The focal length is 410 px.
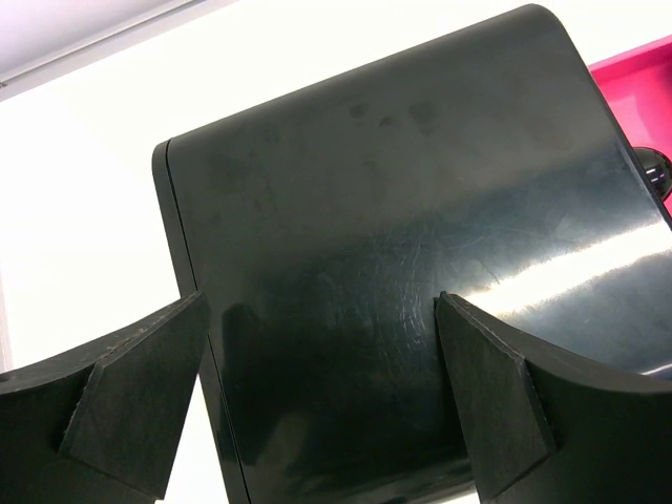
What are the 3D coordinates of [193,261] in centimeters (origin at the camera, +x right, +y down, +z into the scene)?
(-6.2, 0.4, 17.3)

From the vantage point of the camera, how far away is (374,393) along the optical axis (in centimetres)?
15.2

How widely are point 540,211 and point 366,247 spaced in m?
0.068

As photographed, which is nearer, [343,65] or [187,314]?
[187,314]

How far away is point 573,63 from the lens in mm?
169

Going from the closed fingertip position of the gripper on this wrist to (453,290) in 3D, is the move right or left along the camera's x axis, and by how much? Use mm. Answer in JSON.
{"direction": "right", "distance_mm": 50}

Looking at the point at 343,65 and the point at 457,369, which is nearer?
the point at 457,369

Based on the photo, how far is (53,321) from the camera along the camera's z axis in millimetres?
378

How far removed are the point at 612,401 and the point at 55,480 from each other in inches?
3.57

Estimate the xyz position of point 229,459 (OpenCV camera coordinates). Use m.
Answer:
(-0.042, 0.078, 0.155)

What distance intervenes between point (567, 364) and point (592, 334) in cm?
7.8

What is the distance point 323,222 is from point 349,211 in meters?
0.011

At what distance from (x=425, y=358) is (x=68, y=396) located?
0.113 metres

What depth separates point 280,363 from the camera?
0.159m

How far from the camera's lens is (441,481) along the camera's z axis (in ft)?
0.485

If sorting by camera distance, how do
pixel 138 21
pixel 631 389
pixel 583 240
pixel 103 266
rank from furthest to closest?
1. pixel 138 21
2. pixel 103 266
3. pixel 583 240
4. pixel 631 389

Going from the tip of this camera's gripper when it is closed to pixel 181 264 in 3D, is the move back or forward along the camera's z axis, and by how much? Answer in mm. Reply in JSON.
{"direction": "forward", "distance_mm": 24}

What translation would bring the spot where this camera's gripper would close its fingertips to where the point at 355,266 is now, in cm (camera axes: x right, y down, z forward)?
(1.3, -1.3, 1.4)

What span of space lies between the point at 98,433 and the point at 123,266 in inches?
13.18

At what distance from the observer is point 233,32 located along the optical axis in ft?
1.373

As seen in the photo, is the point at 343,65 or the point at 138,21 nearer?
the point at 343,65

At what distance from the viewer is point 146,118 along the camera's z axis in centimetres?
41.1

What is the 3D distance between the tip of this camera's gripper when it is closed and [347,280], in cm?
1.8

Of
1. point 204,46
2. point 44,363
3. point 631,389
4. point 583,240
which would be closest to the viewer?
point 631,389

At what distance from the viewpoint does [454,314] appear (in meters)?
0.132

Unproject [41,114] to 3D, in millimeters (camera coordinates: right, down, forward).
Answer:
(-317, -146, 432)

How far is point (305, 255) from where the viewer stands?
167mm
